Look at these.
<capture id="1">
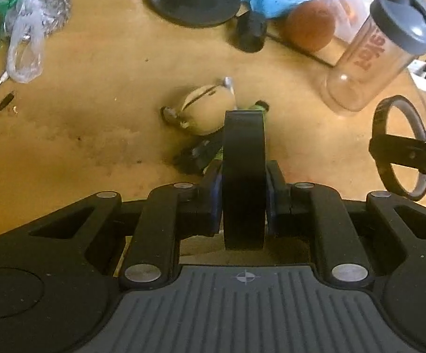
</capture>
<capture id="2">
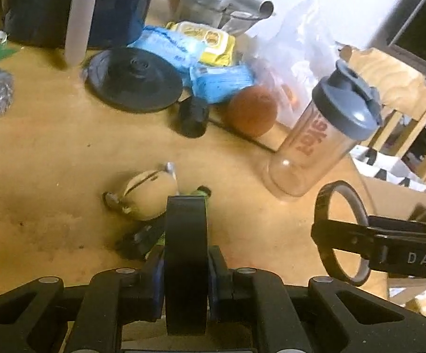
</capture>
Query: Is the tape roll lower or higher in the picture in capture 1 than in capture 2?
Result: higher
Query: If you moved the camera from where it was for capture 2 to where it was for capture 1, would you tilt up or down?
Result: down
